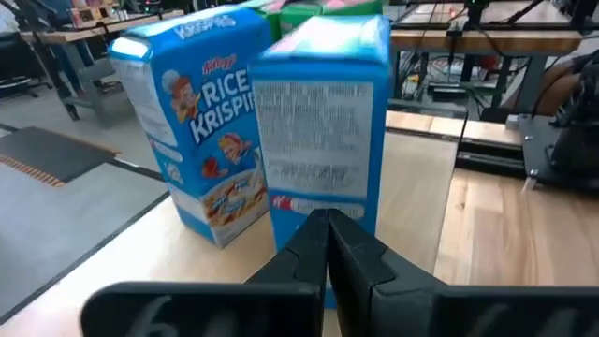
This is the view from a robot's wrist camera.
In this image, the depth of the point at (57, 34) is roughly 2438 mm.
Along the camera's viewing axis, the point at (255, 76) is 89 mm out.
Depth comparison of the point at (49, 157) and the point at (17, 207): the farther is the point at (49, 157).
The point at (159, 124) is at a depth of 146 mm.
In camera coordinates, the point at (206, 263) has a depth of 181 mm.
